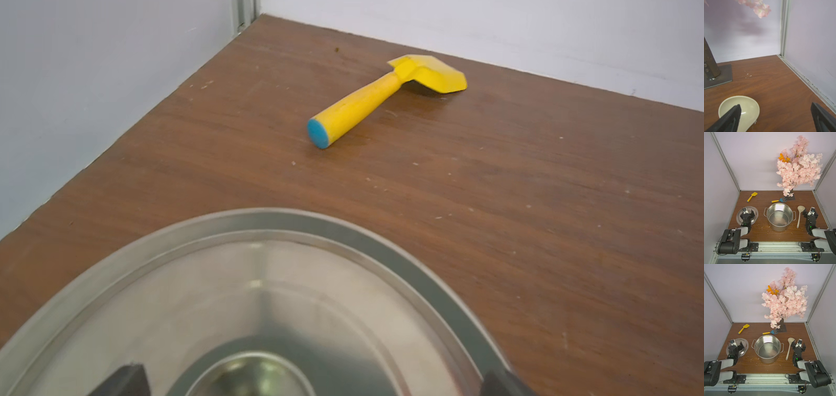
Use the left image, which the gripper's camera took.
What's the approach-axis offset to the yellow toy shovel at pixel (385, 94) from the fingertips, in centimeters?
~29.7 cm
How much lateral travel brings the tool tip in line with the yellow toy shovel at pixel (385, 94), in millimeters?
79 mm right
